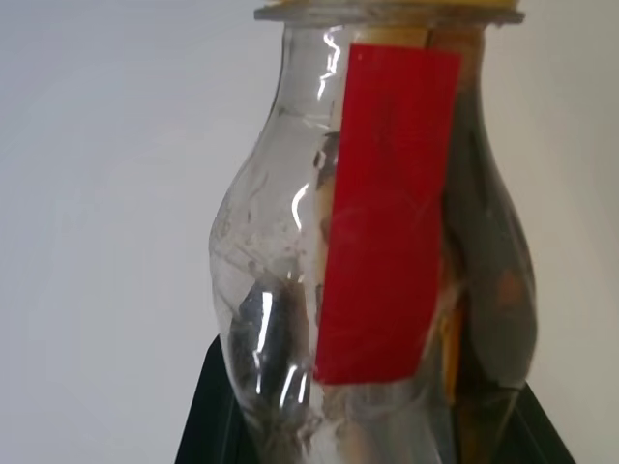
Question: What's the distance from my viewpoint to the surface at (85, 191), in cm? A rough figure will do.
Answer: 32 cm.

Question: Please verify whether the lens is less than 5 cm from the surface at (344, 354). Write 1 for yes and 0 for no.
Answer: 0

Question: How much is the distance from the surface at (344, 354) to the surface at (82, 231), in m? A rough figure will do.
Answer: 0.33 m.

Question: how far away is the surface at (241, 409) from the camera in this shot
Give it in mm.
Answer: 66 mm.

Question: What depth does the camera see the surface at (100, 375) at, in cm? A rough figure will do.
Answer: 34 cm.

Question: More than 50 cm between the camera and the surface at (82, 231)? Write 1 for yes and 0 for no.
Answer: 0

